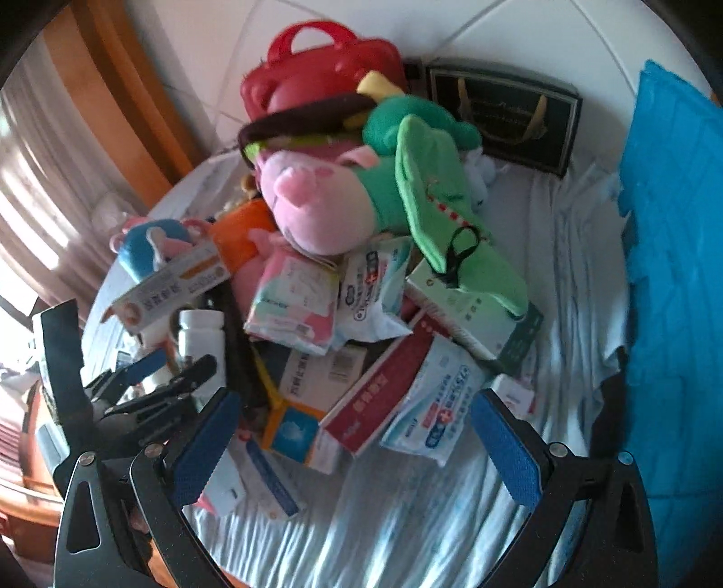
Operator: Work out how far the spot at column 556, row 301 is from the camera's viewpoint. I need it in centimetres. A rough figure will do. Don't use digits.
Robot: Twenty-five centimetres.
Operator: Work out how far the spot at column 408, row 425 is from the camera's viewpoint. I need it in centimetres. A rough figure will do. Don't use digits.
Robot: Twenty-one centimetres.
Operator: Work out how far the spot at column 168, row 183 is from the camera's viewpoint. I need it in centimetres. A rough figure will do. Don't use digits.
Robot: Seventy-four centimetres.
Operator: Work out how far the spot at column 260, row 445 is from the camera's viewpoint. I need it in centimetres. A rough figure will do. Don't use digits.
Robot: Twenty-four centimetres.
Operator: Work out how far the spot at column 517, row 456 is from the camera's viewpoint. I need it in centimetres. A rough figure will do. Don't use digits.
Robot: Seven centimetres.
Operator: Work out how far the spot at column 300, row 162 is from the camera's viewpoint. I need it in centimetres. A rough figure will do. Don't use digits.
Robot: Twenty-two centimetres.
